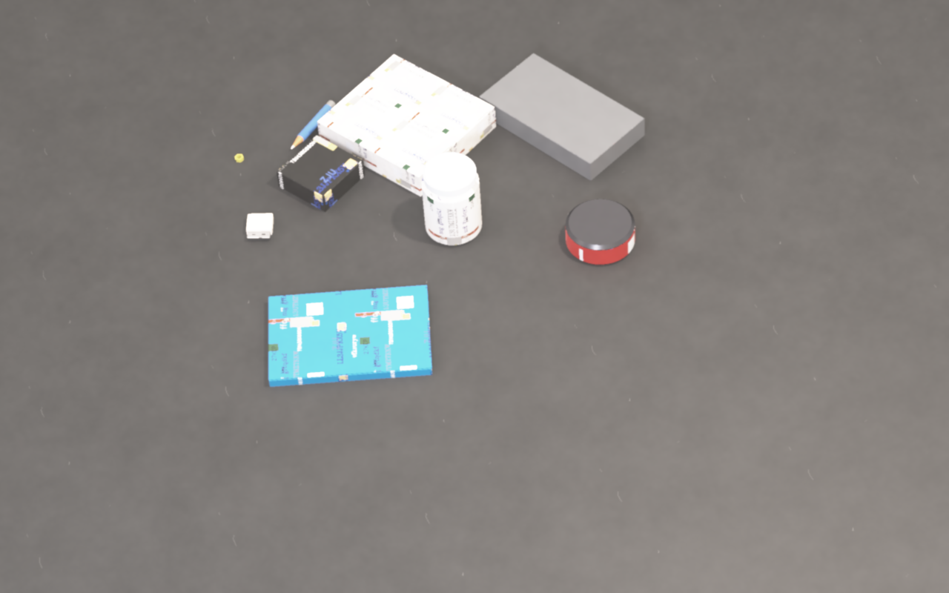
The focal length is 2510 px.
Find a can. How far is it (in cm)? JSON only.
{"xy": [600, 231], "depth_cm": 304.7}
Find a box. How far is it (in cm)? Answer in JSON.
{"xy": [405, 121], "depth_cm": 318.6}
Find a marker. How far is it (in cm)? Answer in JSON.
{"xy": [313, 124], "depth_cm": 322.9}
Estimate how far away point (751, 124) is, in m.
3.21
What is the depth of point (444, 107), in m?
3.20
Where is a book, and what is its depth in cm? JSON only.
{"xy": [349, 336], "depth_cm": 298.7}
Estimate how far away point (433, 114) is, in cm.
319.2
